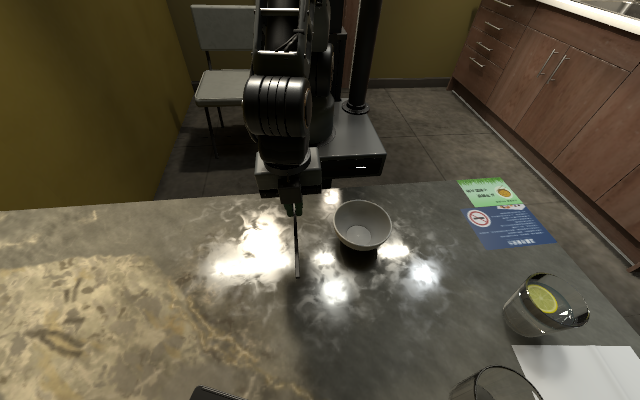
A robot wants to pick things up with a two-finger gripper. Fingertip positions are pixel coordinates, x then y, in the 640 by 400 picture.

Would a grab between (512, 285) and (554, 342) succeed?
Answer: Yes

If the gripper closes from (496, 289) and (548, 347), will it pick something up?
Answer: No

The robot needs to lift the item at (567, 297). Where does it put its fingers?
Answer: [[509, 286], [560, 339]]

